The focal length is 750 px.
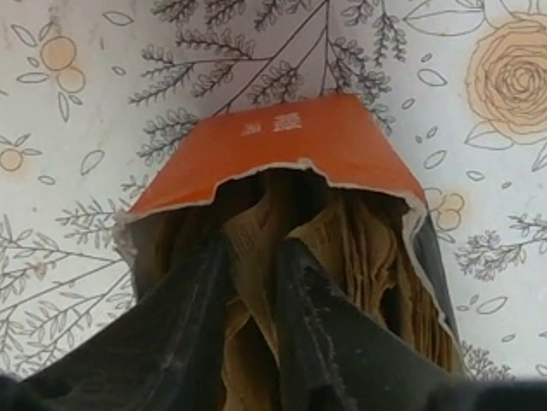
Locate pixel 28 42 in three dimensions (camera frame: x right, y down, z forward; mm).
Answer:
(-84, -56, 249)

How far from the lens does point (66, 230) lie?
0.268 m

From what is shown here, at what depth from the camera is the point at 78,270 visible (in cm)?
27.2

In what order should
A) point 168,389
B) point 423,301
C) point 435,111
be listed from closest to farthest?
point 168,389
point 423,301
point 435,111

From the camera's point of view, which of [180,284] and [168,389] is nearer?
[168,389]

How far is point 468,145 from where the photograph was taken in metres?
0.253

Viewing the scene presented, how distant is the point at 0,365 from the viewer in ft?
0.932

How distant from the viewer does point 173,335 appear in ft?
0.304

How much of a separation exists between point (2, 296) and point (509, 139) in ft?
0.622

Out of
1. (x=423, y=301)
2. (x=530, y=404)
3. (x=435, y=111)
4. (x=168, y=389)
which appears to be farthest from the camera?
(x=435, y=111)

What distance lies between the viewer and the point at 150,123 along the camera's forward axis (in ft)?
0.839

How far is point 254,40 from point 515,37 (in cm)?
8.5

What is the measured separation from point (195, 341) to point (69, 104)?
0.179 metres

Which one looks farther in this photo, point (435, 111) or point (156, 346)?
point (435, 111)

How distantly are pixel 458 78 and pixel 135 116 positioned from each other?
0.110m

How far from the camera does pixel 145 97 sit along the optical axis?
253mm

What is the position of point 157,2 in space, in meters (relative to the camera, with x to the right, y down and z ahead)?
(-0.039, -0.068, 0.244)

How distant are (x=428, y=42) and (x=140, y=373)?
0.190 m

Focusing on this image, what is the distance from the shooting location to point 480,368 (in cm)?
27.5

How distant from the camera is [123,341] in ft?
0.299

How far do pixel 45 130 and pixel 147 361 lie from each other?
191 millimetres

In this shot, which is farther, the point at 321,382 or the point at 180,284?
the point at 180,284

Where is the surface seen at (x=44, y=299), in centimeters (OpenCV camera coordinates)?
(-8.5, 3.4, 27.5)
